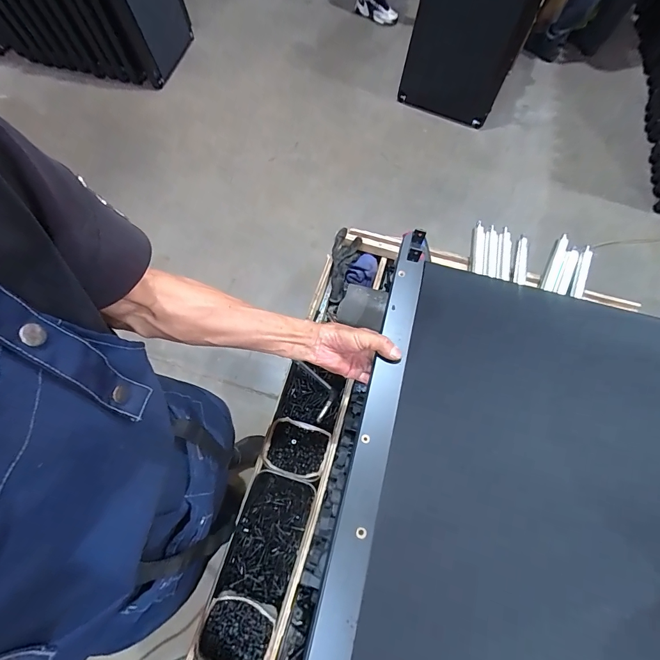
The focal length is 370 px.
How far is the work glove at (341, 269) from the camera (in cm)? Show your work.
Edge pixels: (348, 230), (329, 299)
Real size ≈ 18.3 cm
Size in the image = sqrt((348 - 329)^2 + (299 - 230)^2) = 72 px
Depth = focal length * real size / size in the image = 370 * 18.3 / 72 = 94.0 cm
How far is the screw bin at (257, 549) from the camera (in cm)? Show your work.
Edge pixels: (285, 478), (247, 596)
Real size ≈ 23.6 cm
Size in the image = sqrt((285 - 247)^2 + (596 - 478)^2) = 124 px
Depth = focal length * real size / size in the image = 370 * 23.6 / 124 = 70.4 cm
